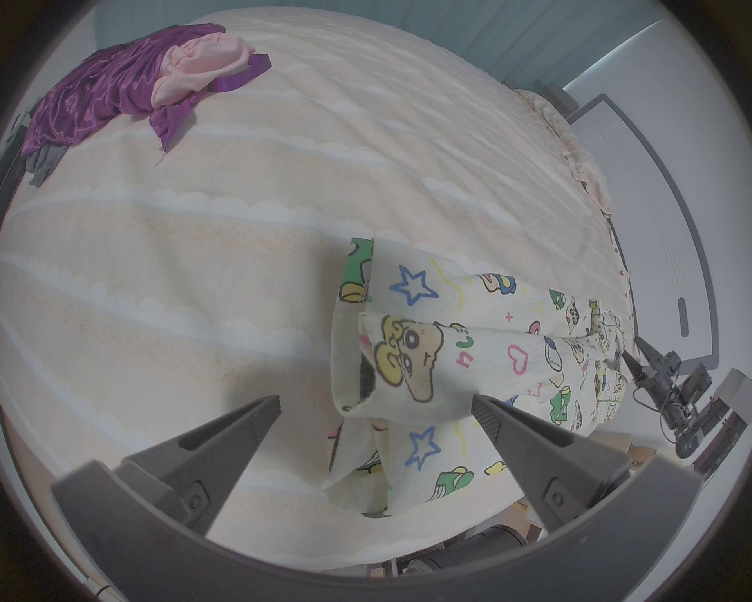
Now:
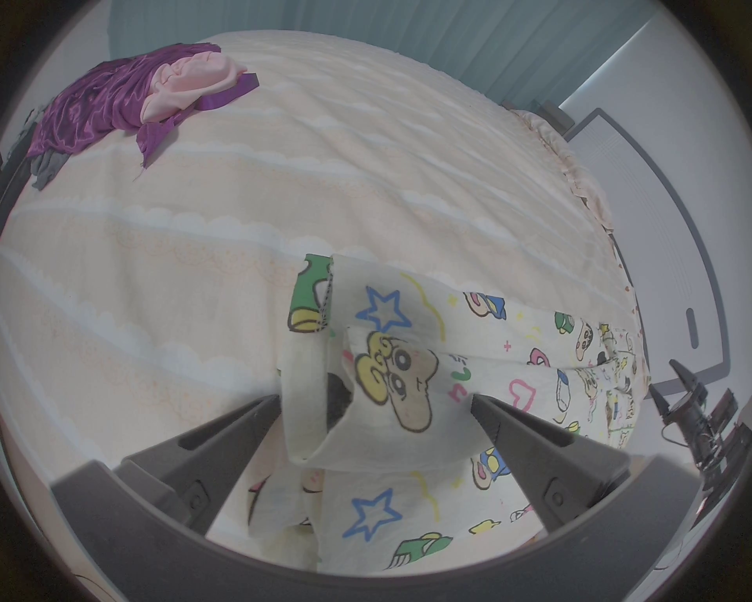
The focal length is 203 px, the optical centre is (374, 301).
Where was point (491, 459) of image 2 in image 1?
hidden
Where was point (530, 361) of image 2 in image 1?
[529, 331]
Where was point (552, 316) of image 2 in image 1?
[547, 293]
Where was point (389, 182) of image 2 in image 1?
[411, 170]
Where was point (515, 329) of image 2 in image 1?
[519, 303]
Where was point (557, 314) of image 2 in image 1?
[551, 291]
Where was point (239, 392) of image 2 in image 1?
[301, 358]
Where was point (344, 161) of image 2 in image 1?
[370, 148]
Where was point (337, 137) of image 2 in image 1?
[360, 124]
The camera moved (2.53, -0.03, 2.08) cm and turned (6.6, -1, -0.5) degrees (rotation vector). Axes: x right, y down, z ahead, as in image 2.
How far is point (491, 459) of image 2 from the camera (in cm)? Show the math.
Same point in image 1: hidden, so can't triangulate
Depth by eye ≈ 9.5 cm
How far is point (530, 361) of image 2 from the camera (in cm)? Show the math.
Same point in image 1: (529, 331)
Lens distortion: too large to triangulate
Depth by eye ≈ 13.5 cm
